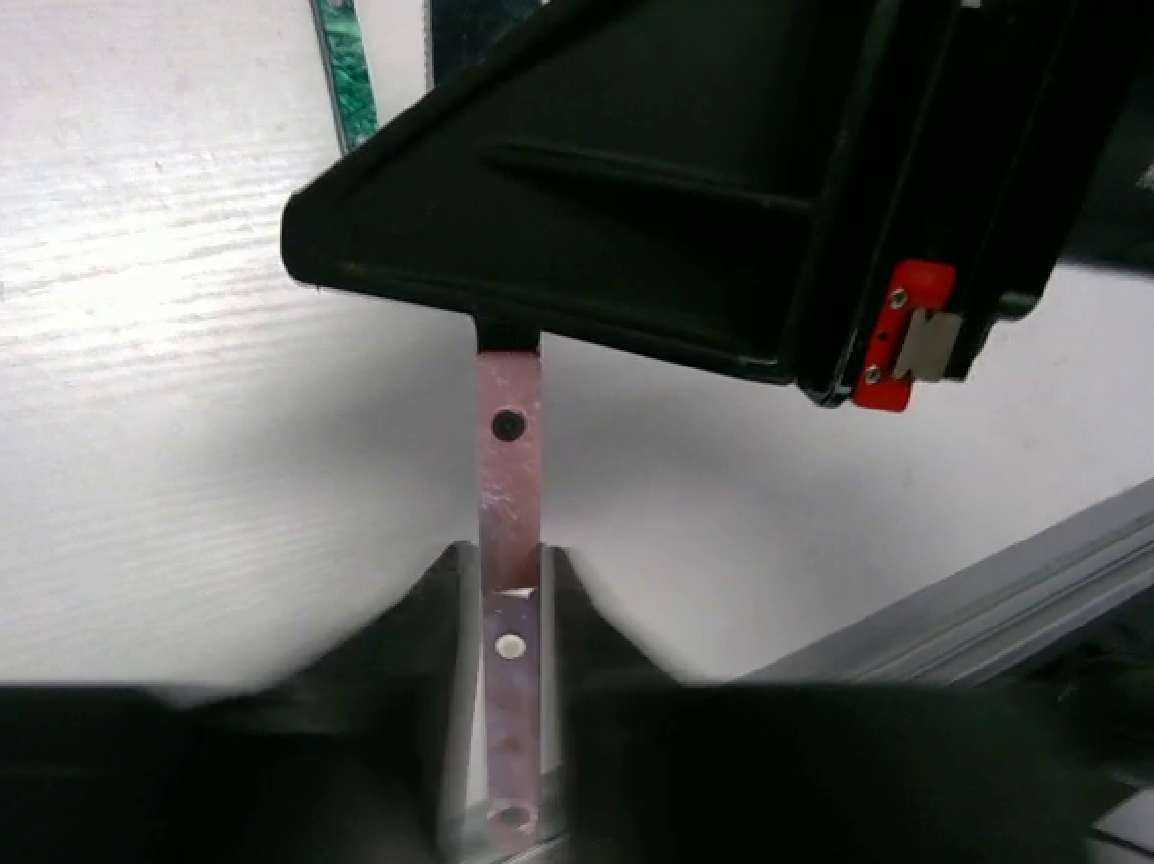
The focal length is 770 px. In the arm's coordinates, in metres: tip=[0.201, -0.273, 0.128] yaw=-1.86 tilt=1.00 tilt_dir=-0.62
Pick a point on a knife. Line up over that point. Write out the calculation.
Knife: pixel (509, 470)
Spot straight below the gripper: (363, 537)
Error right in the image ≈ -0.008 m, ignoring height (the point only appears right of the landing spot because of the viewpoint)
Error up in the image ≈ 0.017 m
Image right, in the arm's axes = (cos(yaw), sin(yaw)) = (cos(-1.86), sin(-1.86)) = (-0.285, -0.958)
Image up, in the arm's axes = (-sin(yaw), cos(yaw)) = (0.958, -0.285)
Move = error right × image right + error up × image up = -0.008 × (-0.285, -0.958) + 0.017 × (0.958, -0.285) = (0.019, 0.003) m
Target = tip + move = (0.201, -0.273) + (0.019, 0.003) = (0.220, -0.270) m
Length of the move = √(0.019² + 0.003²) = 0.019 m
Lined up already (within 0.02 m)? 0.019 < 0.02, so yes
